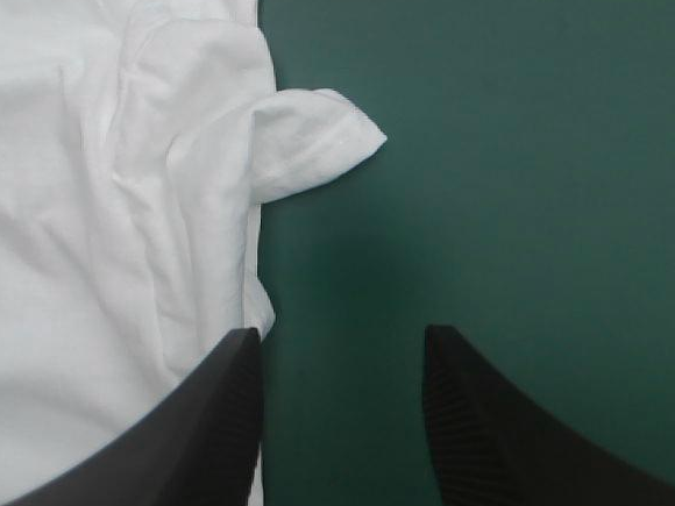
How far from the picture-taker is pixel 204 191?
221 mm

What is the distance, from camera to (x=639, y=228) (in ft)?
0.848

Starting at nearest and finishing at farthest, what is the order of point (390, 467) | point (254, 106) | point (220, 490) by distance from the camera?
point (220, 490), point (254, 106), point (390, 467)

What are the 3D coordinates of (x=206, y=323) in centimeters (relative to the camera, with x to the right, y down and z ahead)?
(-5.1, 2.7, 22.4)

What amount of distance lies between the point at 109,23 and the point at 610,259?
0.247m

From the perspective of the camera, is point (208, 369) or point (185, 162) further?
point (185, 162)

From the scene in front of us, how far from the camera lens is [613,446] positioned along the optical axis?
0.873 feet

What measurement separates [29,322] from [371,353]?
15.6 centimetres

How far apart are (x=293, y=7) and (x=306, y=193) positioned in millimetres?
85

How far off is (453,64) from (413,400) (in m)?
0.154

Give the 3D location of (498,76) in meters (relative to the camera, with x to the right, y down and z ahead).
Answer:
(0.072, -0.080, 0.256)

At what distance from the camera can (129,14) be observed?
0.821 ft

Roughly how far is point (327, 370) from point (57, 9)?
0.204 meters

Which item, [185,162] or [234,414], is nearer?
[234,414]

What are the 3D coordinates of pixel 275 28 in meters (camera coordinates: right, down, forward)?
(-0.028, -0.103, 0.257)

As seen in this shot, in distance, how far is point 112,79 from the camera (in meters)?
0.248

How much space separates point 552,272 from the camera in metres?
0.262

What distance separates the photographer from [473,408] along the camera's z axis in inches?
3.44

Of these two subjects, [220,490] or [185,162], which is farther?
[185,162]

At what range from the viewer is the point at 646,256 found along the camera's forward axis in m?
0.259

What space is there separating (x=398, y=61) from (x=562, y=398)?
0.554 ft

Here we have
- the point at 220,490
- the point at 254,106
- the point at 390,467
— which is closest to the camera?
the point at 220,490

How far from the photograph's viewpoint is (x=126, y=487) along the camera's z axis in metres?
0.068
